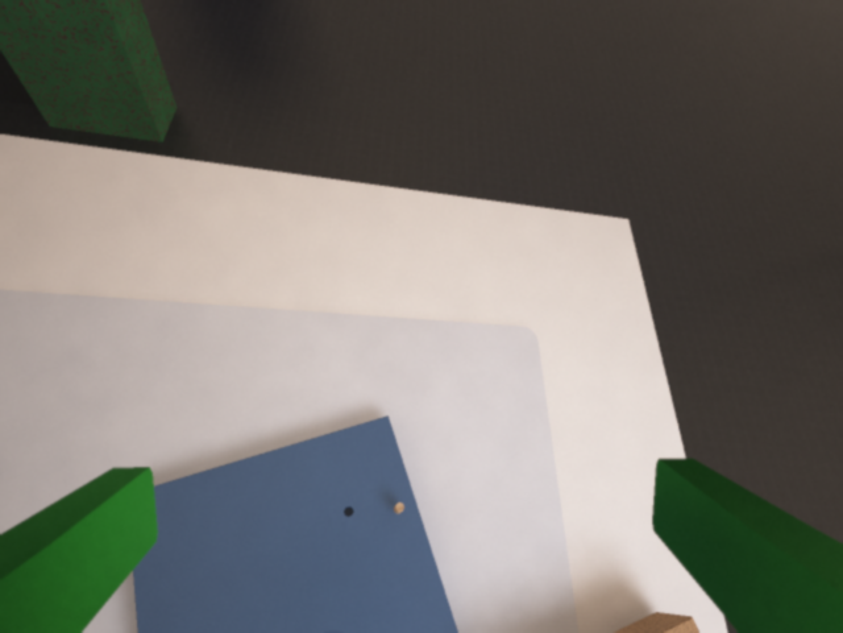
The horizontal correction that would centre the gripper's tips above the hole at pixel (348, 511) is 26 millimetres.
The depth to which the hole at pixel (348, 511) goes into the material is 8 millimetres.
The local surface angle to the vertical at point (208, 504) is 90 degrees.
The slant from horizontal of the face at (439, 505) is 0 degrees.
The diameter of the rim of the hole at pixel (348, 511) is 7 millimetres.
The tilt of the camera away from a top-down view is 30 degrees.
